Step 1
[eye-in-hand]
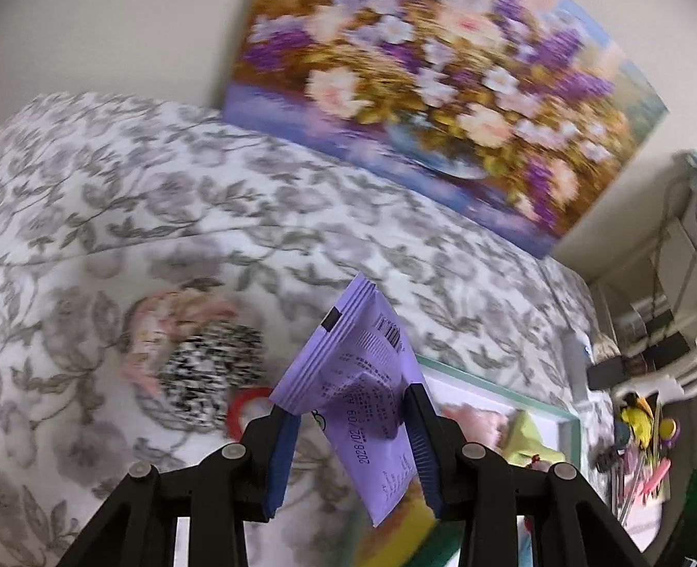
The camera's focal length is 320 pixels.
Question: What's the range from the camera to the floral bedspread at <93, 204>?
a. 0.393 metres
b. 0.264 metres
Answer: b

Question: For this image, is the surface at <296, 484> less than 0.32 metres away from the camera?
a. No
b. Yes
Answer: b

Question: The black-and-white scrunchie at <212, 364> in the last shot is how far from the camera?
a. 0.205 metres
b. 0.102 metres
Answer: a

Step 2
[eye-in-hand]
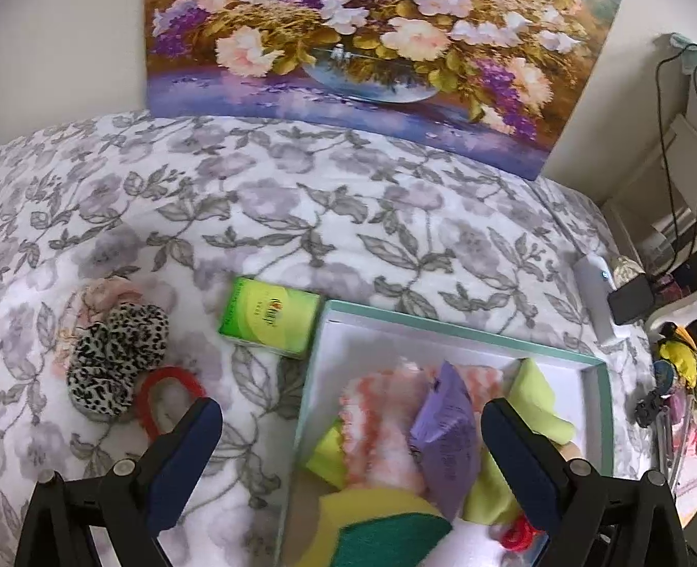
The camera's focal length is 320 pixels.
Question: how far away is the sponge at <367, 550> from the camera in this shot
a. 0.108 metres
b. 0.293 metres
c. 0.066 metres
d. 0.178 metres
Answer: a

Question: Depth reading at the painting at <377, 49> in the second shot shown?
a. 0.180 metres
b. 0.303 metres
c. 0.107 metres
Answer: b

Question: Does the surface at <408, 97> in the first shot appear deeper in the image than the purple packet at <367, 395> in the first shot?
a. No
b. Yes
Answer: b

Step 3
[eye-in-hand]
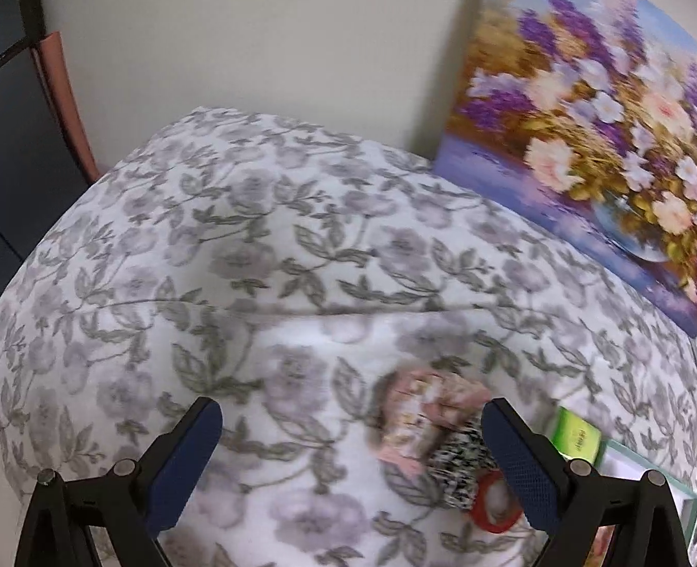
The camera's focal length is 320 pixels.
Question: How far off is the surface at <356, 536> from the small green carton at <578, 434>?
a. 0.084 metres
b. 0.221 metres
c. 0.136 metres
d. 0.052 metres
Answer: b

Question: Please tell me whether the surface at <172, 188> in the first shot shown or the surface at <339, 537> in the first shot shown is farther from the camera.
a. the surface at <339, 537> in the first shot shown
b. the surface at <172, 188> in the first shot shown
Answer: b

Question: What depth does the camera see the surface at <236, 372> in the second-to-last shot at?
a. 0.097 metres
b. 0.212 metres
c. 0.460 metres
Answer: b

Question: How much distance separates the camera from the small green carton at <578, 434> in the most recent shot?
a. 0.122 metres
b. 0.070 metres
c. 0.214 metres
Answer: c

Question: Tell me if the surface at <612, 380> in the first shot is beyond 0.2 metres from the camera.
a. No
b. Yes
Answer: b

